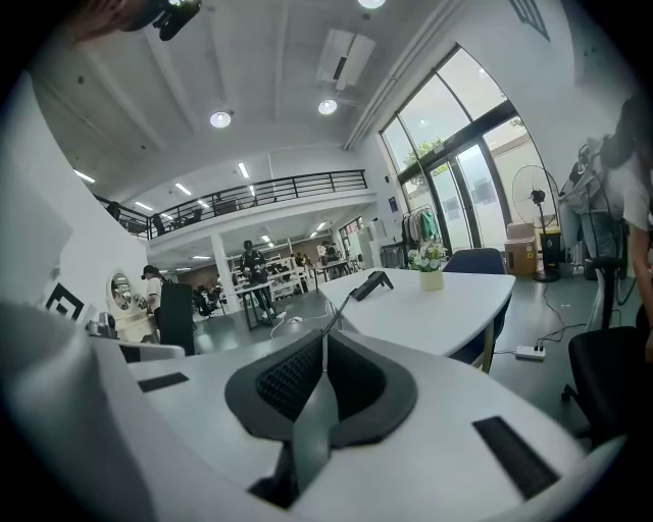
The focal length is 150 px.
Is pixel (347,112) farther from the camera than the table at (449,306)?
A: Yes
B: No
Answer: A
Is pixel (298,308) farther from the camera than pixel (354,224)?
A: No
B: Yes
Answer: A
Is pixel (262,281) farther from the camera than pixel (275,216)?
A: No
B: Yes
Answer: A
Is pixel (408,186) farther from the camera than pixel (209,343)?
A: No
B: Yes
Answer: B
